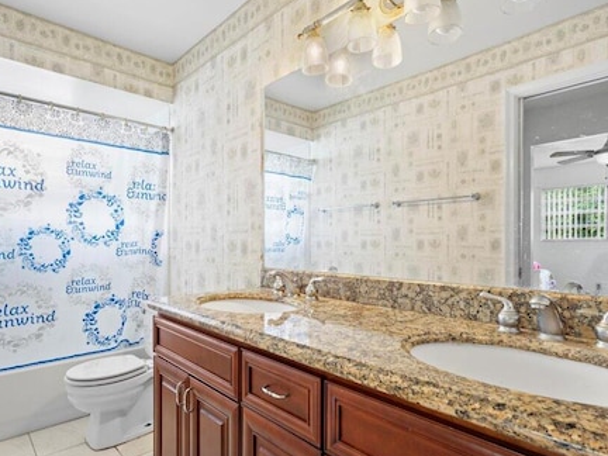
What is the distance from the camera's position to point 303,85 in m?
1.85

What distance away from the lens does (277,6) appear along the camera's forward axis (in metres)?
1.99

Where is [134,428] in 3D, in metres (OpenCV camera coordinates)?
(-1.00, 1.18, 2.12)

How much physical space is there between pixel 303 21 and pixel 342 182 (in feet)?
2.73

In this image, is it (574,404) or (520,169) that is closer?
(574,404)

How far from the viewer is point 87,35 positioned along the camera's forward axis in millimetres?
2441

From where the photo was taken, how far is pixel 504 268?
114cm

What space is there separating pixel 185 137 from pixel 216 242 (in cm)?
88

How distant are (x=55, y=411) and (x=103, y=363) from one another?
549 mm

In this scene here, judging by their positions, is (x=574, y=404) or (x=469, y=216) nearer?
(x=574, y=404)

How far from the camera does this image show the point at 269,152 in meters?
2.01

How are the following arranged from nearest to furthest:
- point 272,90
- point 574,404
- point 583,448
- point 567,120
point 583,448 → point 574,404 → point 567,120 → point 272,90

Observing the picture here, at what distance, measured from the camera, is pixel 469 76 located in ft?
4.10

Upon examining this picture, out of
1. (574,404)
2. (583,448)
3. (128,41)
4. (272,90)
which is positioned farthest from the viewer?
(128,41)

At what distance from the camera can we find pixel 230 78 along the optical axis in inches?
90.1

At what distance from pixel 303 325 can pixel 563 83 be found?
97 cm

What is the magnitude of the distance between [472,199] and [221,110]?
5.47 ft

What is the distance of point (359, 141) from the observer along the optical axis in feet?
5.23

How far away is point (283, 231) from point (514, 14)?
1239 millimetres

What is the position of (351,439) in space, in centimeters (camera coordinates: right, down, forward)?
(10, 44, 76)

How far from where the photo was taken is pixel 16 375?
2.13 metres

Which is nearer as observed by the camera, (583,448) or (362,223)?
(583,448)

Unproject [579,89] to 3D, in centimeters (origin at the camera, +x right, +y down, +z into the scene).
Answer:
(72, -36, 103)
